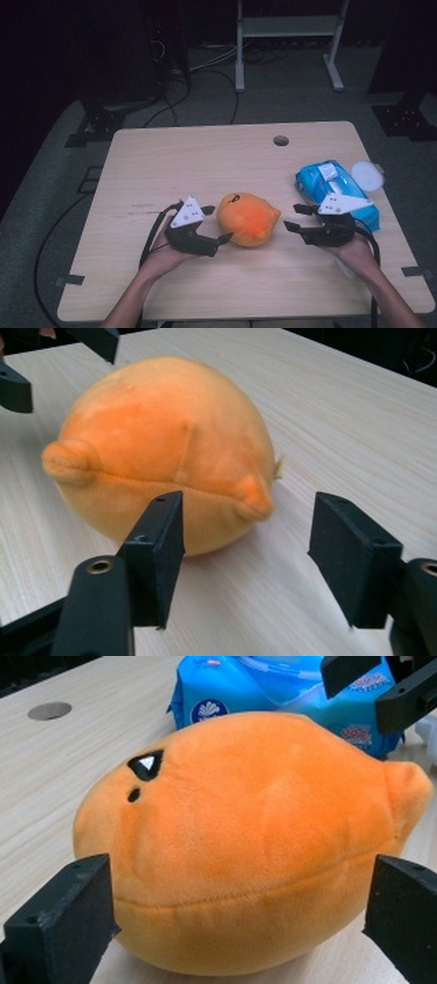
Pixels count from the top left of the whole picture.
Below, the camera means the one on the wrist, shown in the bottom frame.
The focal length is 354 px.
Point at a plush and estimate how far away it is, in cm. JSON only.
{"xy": [247, 833], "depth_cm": 11.4}
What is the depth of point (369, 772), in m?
0.133
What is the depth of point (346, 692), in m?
0.294
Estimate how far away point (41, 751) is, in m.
0.345
